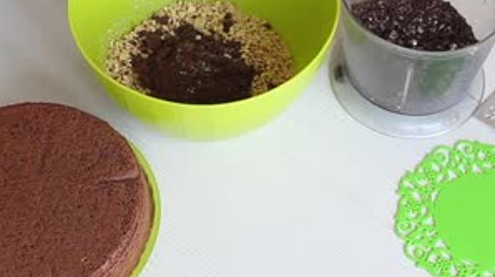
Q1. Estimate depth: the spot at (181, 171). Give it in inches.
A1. Maybe 47.9 inches.

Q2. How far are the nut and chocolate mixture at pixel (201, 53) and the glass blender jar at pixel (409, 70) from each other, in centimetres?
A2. ~18.5 centimetres

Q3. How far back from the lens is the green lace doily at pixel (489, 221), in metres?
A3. Maybe 1.186 metres.

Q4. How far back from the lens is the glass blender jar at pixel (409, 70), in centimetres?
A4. Looks like 121.1 centimetres.

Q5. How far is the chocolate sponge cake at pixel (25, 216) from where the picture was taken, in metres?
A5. That's 1.128 metres.

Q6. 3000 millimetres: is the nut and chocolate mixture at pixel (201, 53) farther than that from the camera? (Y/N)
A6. N.

